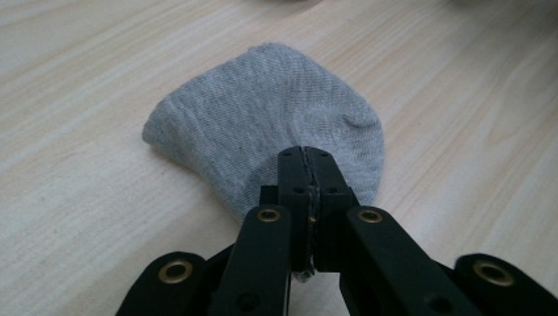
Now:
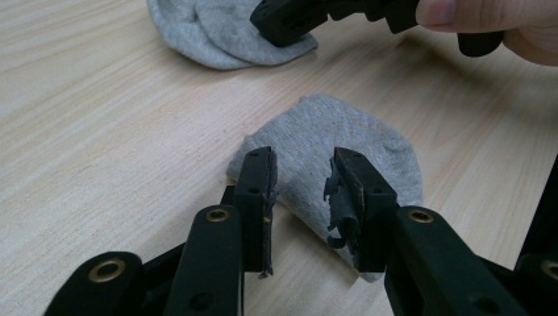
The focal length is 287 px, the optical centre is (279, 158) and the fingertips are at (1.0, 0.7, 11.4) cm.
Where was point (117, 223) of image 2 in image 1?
[104, 225]
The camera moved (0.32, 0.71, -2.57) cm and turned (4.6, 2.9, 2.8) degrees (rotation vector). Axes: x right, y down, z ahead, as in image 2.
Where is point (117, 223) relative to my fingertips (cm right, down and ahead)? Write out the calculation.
Match in image 1: (104, 225)
Lens distortion: small
With the camera's turn undone = (104, 225) rotated by (-4.6, -2.9, -2.8) degrees = (83, 262)
Disparity in y = 262 - 223 = 39 px
Pixels from centre = 262 - 158 = 104 px
Depth = (focal length * move down - pixels from centre * move ahead) / disparity = (287 * 0.71 - 104 * (-2.57)) / 39 = (203.77 - (-267.28)) / 39 = 471.05 / 39 = 12.1 cm
Right of the camera = (x - centre x) * depth / focal length = (117 - 279) * 12.1 / 287 = -6.8 cm
Down from the camera = (y - centre y) * depth / focal length = (223 - 158) * 12.1 / 287 = 2.7 cm
Offset = (right, down, depth) - fingertips = (-6.8, 2.7, 12.1) - (1.0, 0.7, 11.4) = (-7.8, 2.0, 0.7) cm
Would the fingertips close on that exact spot? no
